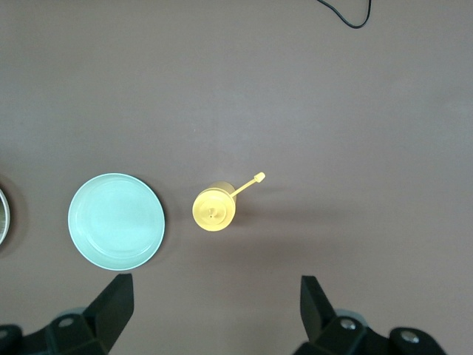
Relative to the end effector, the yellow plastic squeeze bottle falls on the left.
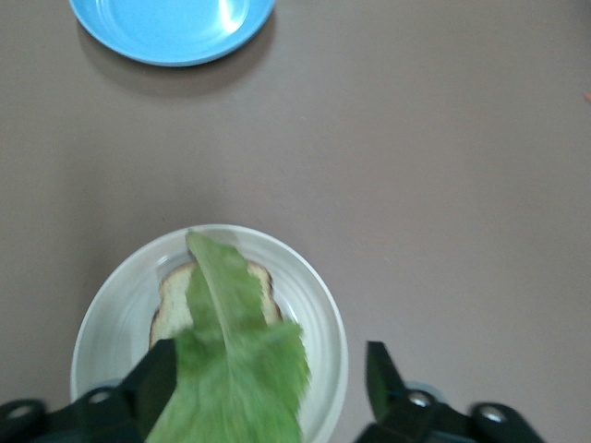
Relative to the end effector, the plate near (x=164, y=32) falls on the left.
